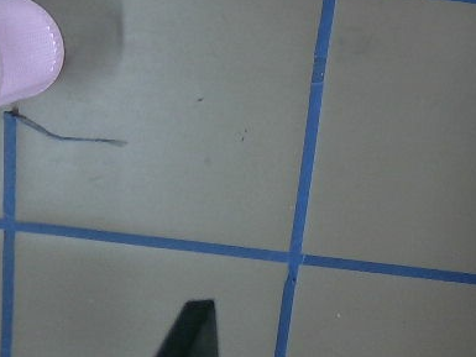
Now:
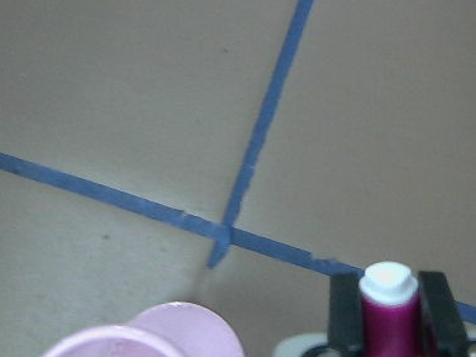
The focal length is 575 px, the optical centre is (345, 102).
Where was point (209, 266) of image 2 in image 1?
out of view
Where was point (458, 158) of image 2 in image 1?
out of view
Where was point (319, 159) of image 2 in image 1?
out of view
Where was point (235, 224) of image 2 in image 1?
out of view
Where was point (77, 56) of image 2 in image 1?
out of view
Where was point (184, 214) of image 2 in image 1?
out of view
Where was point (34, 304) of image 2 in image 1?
out of view
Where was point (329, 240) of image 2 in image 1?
out of view
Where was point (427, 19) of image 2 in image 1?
out of view
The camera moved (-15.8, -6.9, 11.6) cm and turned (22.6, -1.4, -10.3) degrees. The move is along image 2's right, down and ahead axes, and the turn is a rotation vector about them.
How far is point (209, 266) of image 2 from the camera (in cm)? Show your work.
Same point in image 1: out of view, so can't triangulate
Estimated depth ~ 35.3 cm
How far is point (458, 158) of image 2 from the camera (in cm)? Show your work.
Same point in image 1: out of view, so can't triangulate
Estimated depth ~ 36.3 cm
